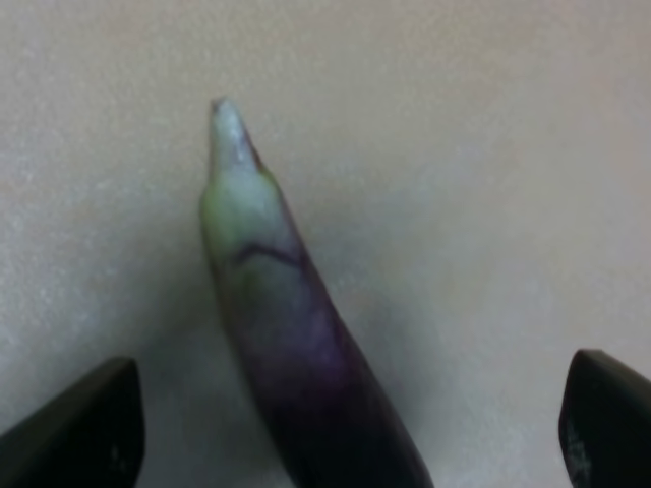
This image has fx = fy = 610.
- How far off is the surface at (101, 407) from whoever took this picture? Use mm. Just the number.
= 105
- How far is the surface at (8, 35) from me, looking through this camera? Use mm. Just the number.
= 118
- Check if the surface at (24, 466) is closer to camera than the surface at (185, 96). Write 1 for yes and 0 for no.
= 1
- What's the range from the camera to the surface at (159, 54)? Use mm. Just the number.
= 130
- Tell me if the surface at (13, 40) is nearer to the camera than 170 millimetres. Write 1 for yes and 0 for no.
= 1
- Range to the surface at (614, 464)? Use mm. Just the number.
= 105
